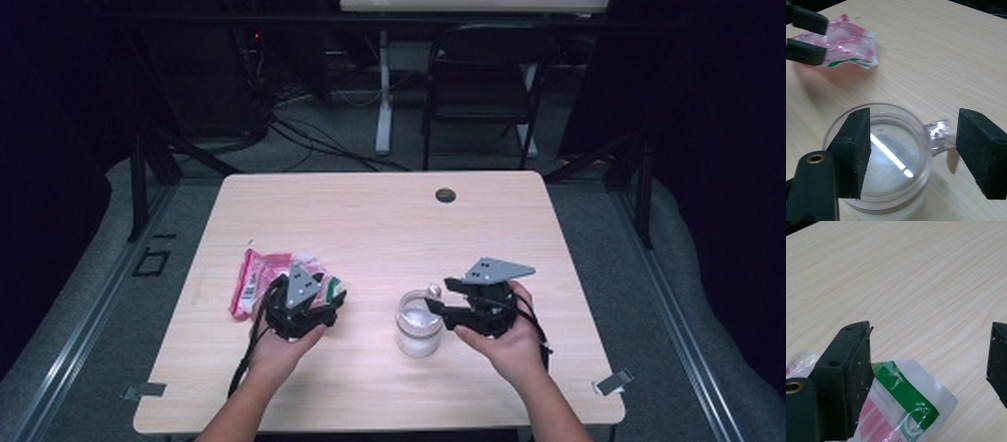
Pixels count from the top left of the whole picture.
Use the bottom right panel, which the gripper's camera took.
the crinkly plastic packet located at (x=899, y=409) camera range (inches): 5.0
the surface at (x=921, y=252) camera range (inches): 13.1
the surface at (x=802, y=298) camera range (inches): 12.3
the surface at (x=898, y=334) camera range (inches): 9.7
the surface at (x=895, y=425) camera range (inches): 4.8
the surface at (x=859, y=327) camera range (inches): 3.9
